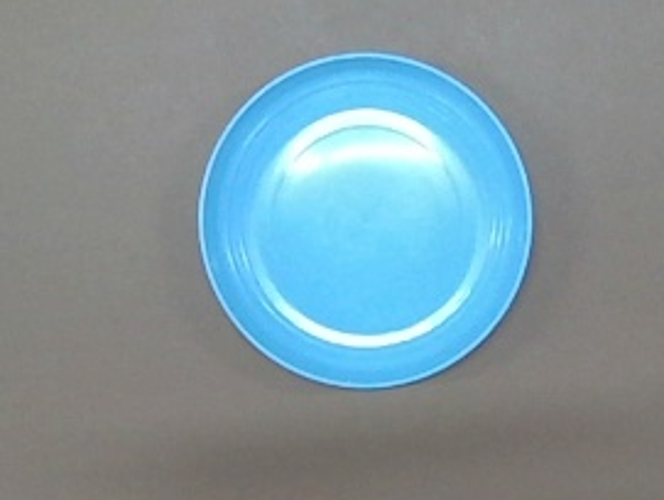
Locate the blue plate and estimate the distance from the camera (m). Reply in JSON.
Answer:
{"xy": [366, 219], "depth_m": 0.586}

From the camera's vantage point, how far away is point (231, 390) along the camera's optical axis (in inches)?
23.67

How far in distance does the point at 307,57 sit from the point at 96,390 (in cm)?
24.7

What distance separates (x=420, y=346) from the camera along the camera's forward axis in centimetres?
58.1

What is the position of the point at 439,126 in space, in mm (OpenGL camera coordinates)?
(65, 73, -579)

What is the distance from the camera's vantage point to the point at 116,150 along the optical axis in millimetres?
601

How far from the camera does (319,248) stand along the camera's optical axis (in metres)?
0.588

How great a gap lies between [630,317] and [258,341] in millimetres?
231

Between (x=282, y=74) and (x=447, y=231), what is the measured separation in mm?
135

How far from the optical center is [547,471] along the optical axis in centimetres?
58.9

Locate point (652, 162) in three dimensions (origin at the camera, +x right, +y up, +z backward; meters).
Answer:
(0.196, 0.052, -0.580)

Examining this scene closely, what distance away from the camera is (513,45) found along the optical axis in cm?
58.3

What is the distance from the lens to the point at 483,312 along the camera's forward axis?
57.4cm

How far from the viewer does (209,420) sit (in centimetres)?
60.3

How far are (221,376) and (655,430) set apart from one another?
27.6cm
